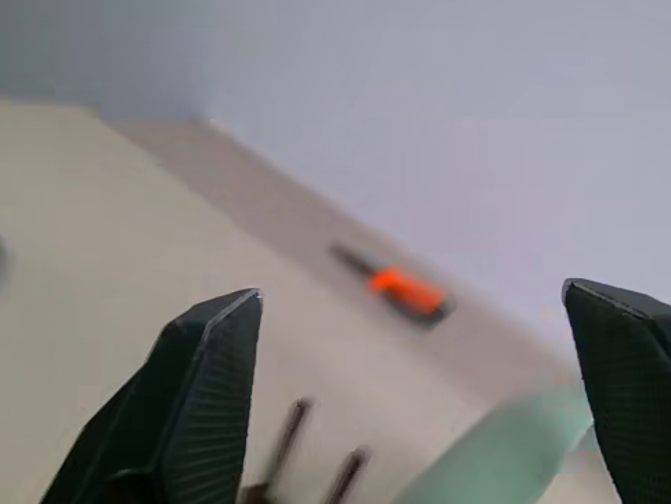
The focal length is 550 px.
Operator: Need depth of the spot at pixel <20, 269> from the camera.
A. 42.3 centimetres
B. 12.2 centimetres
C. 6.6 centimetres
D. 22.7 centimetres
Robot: A
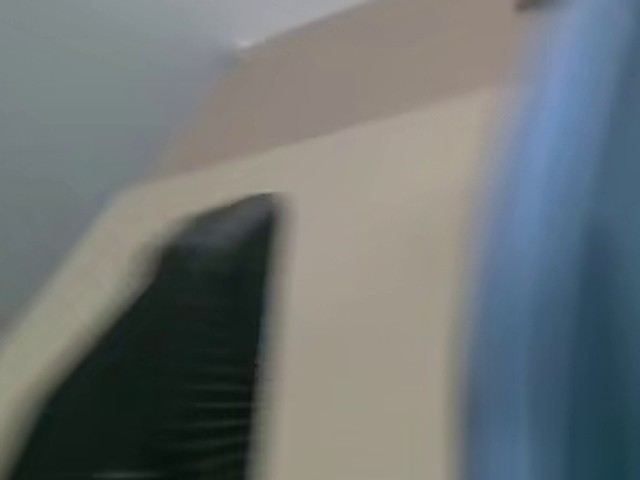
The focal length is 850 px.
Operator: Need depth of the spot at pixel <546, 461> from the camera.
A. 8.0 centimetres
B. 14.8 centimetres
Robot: A
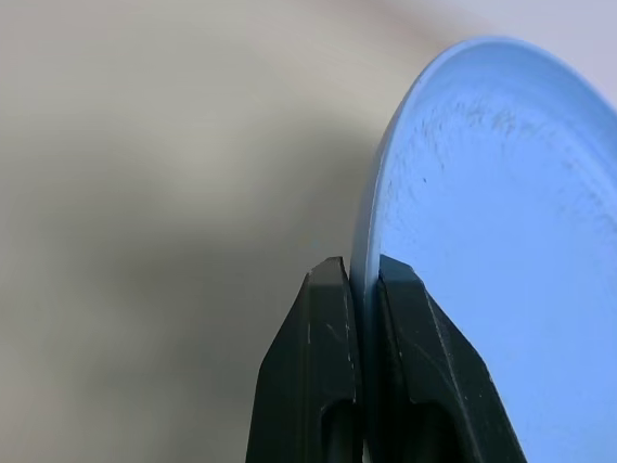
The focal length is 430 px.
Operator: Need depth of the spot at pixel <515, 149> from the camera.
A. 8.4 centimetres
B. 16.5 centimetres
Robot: B
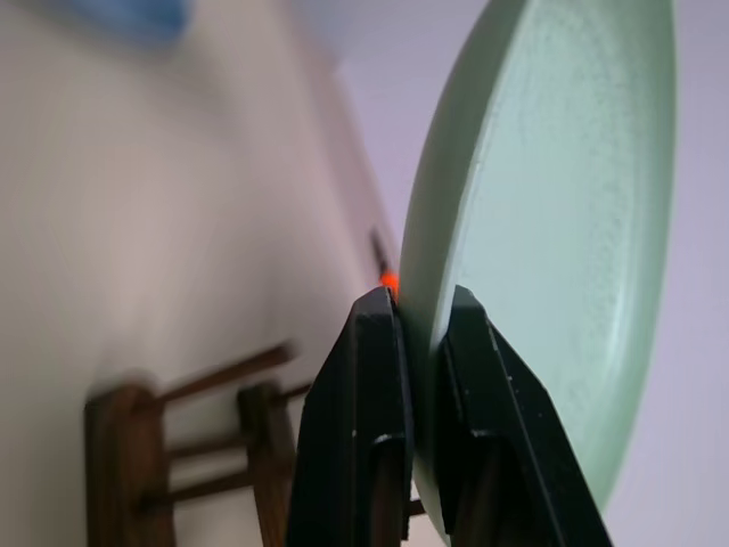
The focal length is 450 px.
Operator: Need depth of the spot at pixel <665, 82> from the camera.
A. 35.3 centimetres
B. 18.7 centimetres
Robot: B
